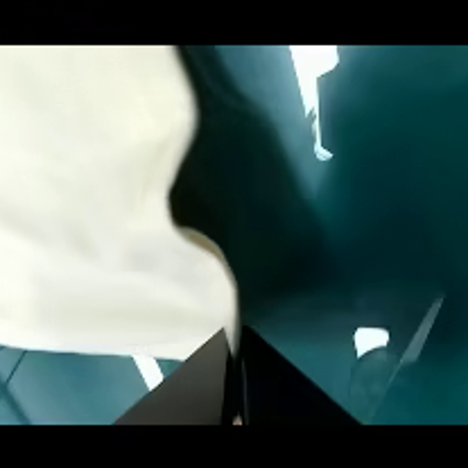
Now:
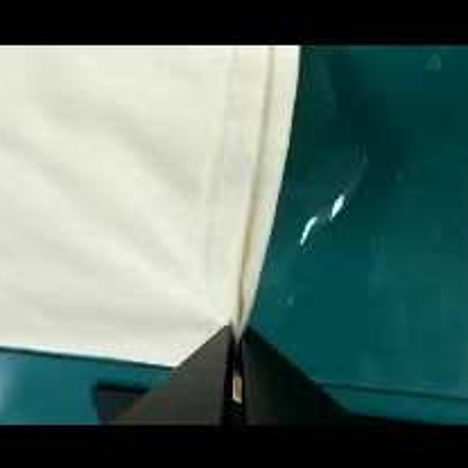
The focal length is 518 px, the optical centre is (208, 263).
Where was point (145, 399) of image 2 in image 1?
on the gripper
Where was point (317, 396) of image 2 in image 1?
on the gripper
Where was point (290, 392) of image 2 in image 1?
on the gripper
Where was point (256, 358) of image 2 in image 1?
on the gripper
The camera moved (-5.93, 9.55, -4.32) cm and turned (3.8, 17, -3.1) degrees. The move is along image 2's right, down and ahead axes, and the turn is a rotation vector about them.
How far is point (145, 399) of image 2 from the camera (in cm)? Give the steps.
Match in image 1: it moves with the camera, so can't triangulate
Depth ≈ 11.3 cm
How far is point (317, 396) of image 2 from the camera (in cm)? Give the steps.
Match in image 1: it moves with the camera, so can't triangulate
Depth ≈ 11.9 cm
